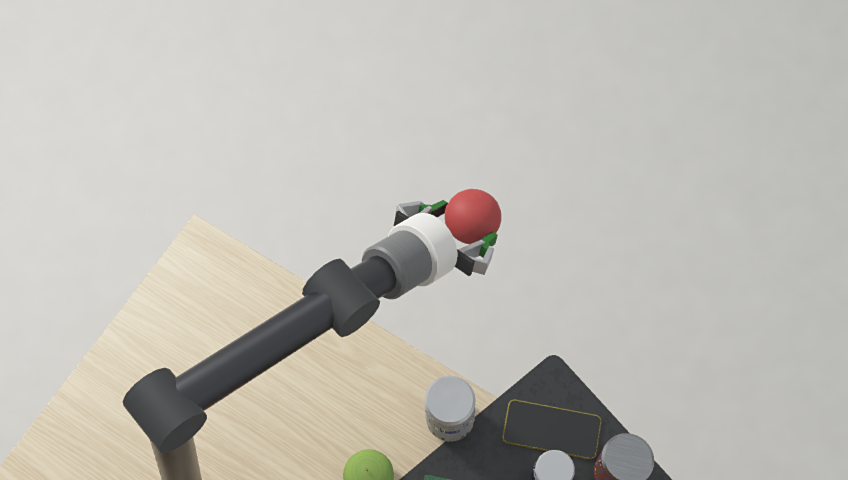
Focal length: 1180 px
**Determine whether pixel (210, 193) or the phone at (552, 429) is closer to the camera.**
The phone at (552, 429) is closer.

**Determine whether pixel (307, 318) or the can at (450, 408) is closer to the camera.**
Pixel (307, 318) is closer.

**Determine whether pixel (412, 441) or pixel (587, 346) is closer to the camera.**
Pixel (412, 441) is closer.

